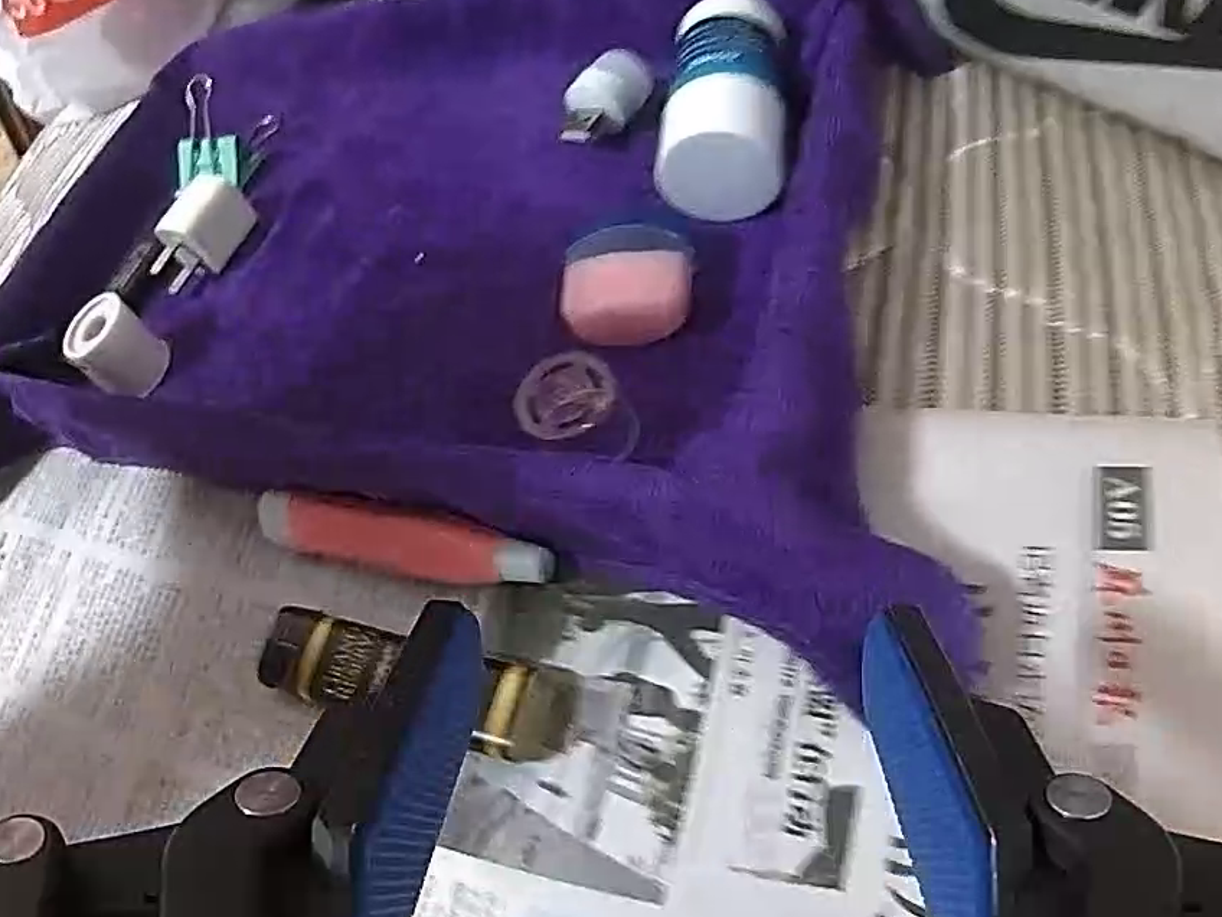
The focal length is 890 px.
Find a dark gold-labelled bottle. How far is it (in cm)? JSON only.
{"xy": [336, 661], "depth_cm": 20.0}
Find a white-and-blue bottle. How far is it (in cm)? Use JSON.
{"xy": [725, 110], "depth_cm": 23.6}
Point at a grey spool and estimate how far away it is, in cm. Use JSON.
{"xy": [120, 348], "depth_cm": 26.4}
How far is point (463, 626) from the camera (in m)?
0.114
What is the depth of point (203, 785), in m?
0.196
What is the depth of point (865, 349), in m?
0.228
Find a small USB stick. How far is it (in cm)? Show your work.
Pixel: (610, 91)
Opposite edges: (564, 138), (642, 60)
Span in pixels = sqrt((642 - 564)^2 + (138 - 60)^2) = 110 px
True span ≈ 3.7 cm
Distance from the camera = focal length * true span / span in pixels = 890 * 3.7 / 110 = 29.9 cm
